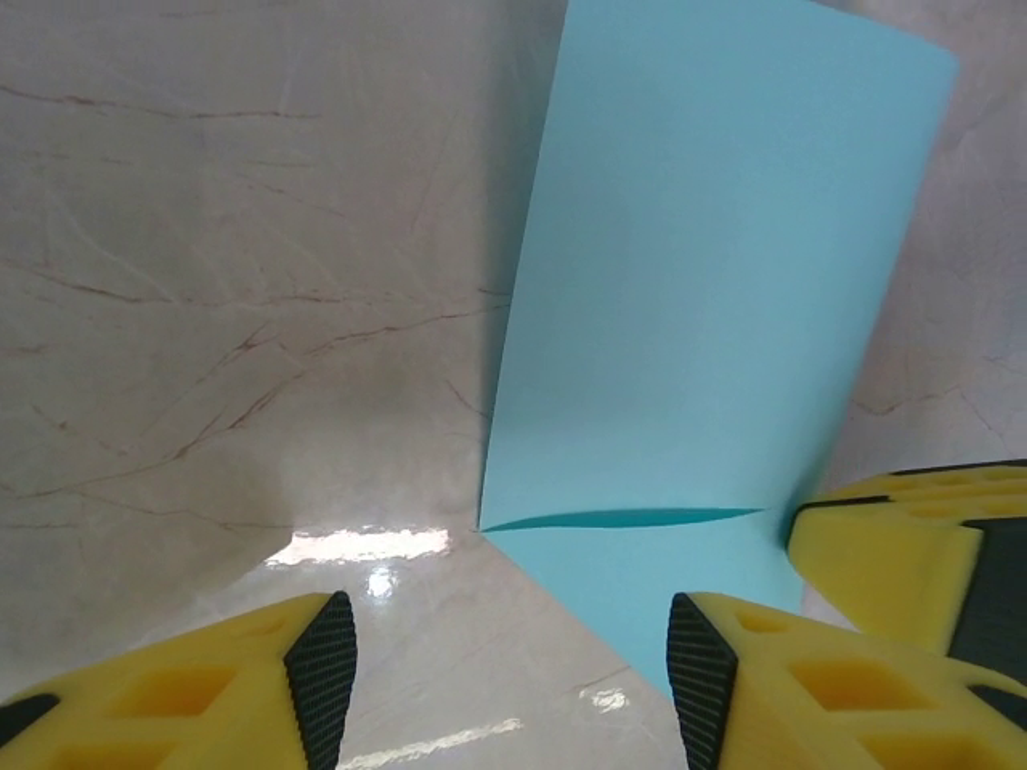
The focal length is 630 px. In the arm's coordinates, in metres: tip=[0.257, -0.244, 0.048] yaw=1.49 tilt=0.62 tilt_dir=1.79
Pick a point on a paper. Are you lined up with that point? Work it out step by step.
Paper: at (706, 321)
Spot straight below the gripper: (413, 536)
Offset right in the picture ~ 0.073 m
Offset up in the picture ~ 0.034 m
Picture right, in the arm's axes = (cos(yaw), sin(yaw)) = (cos(1.49), sin(1.49)) = (0.081, 0.997)
Picture up, in the arm's axes = (-sin(yaw), cos(yaw)) = (-0.997, 0.081)
Move = offset right * picture right + offset up * picture up = 0.073 * (0.081, 0.997) + 0.034 * (-0.997, 0.081) = (-0.028, 0.076) m
New position = tip + move = (0.257, -0.244) + (-0.028, 0.076) = (0.229, -0.168) m
Distance to move = sqrt((-0.028)**2 + 0.076**2) = 0.081 m
Lined up (within 0.02 m)? 0.081 >= 0.02, so no
